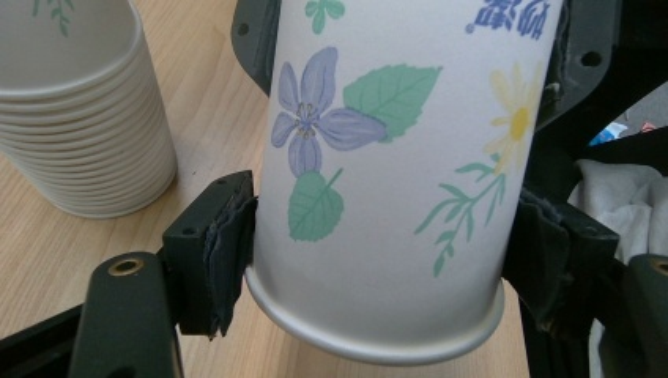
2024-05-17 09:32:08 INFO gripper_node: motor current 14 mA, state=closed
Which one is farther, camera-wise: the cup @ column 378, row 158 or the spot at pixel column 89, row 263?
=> the spot at pixel column 89, row 263
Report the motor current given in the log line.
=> The motor current is 14 mA.
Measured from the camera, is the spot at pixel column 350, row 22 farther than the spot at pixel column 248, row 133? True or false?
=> false
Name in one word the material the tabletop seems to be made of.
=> Wood
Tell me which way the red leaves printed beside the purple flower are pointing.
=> The leaves are green, not red.
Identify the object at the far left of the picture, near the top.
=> It is a stack of nested paper cups.
